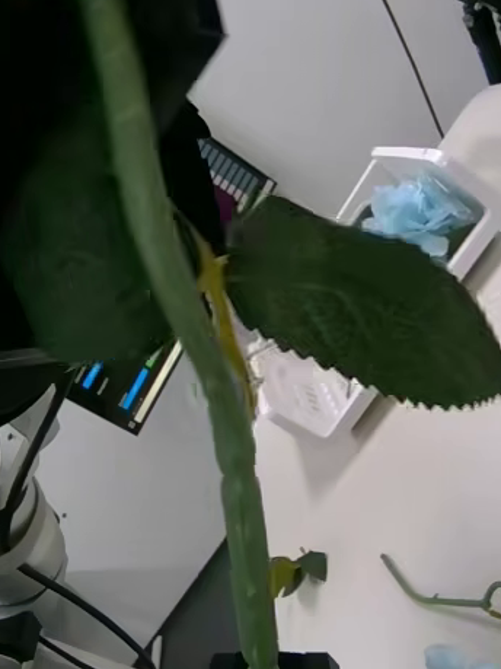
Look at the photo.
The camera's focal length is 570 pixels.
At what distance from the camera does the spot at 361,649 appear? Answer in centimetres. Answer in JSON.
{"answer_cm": 50.2}
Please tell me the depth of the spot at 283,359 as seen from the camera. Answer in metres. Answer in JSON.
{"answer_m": 0.931}
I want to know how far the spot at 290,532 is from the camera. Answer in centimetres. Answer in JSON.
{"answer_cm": 74.5}
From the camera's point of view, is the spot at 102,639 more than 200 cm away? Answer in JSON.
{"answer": true}
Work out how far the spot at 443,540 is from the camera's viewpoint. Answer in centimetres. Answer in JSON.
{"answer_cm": 48.6}
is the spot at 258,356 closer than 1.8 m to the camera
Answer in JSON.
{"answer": true}
